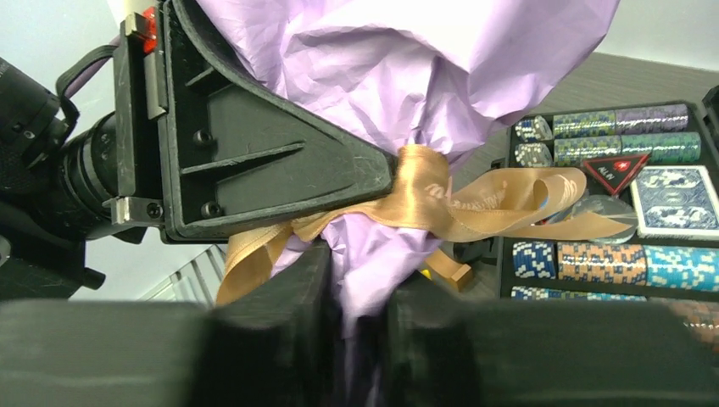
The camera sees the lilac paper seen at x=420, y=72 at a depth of 110mm.
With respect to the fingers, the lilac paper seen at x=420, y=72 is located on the right.
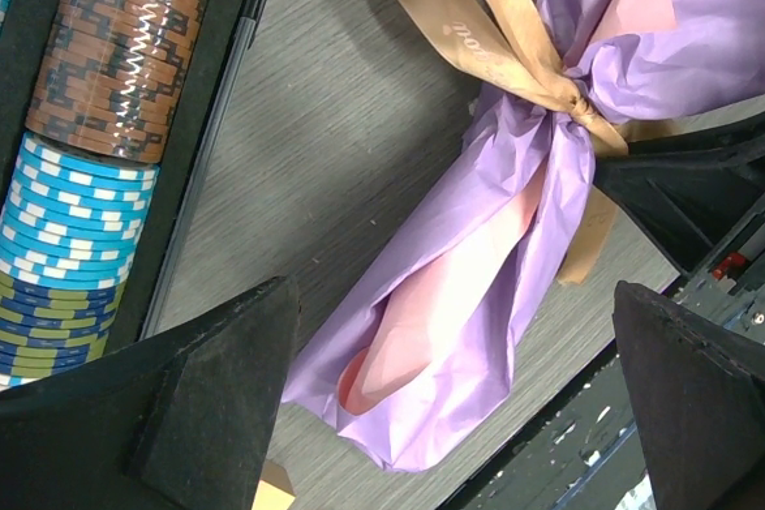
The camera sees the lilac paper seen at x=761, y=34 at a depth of 259mm.
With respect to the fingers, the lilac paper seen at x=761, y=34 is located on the right.
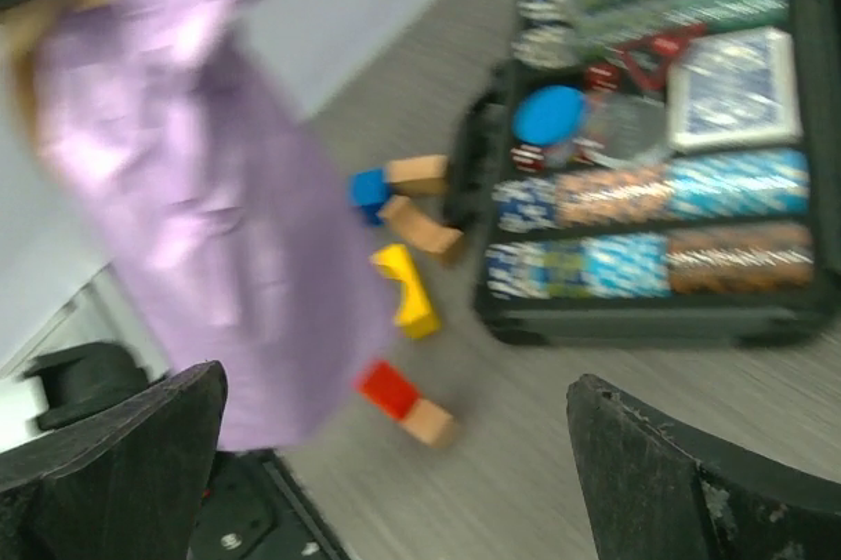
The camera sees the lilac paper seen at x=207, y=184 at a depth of 201mm.
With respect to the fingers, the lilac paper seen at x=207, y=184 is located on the left.
